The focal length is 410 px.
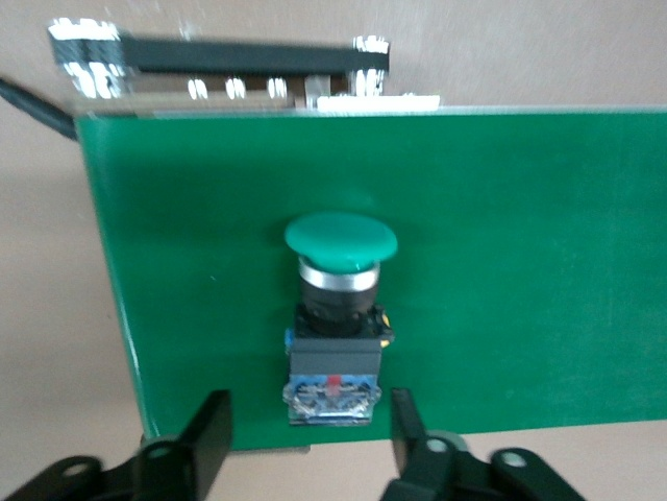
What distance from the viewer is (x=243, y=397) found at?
183 mm

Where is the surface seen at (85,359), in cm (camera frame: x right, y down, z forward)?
(-15.4, 6.4, 24.7)

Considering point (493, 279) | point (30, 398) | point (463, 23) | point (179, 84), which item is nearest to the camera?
point (179, 84)

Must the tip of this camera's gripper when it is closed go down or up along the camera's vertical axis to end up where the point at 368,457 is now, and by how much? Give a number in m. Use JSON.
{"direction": "down", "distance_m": 0.083}

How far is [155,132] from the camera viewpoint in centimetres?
14.4

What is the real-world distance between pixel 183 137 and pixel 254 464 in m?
0.236

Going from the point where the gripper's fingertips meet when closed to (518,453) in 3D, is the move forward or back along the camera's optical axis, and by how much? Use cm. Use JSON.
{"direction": "back", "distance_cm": 6.0}

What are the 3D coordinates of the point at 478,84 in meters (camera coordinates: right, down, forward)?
(0.075, -0.090, 0.211)

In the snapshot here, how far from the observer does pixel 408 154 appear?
152mm

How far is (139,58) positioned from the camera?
13.9 cm

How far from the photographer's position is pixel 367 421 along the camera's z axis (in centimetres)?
17.0

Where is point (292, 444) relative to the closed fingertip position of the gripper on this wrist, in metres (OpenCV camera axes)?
(-0.011, 0.027, 0.027)

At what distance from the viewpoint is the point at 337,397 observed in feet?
0.533

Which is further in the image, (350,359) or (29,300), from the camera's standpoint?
(29,300)

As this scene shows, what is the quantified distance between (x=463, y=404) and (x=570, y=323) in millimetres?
61

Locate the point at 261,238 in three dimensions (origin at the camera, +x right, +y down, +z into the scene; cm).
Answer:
(-3.0, -0.7, 16.0)

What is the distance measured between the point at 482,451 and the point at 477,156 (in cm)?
23.5

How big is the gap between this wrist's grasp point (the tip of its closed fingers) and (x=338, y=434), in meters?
0.035

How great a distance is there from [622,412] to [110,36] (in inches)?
10.76

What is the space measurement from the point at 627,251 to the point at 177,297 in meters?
0.191

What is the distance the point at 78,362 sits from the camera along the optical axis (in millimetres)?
247

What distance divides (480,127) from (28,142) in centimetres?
21.7

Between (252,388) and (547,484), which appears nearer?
(547,484)

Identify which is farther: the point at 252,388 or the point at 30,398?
the point at 30,398

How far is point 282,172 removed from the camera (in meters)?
0.152

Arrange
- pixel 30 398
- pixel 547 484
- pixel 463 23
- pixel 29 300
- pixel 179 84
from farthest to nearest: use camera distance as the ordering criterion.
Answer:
pixel 30 398
pixel 29 300
pixel 463 23
pixel 179 84
pixel 547 484

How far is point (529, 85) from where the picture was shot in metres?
0.213
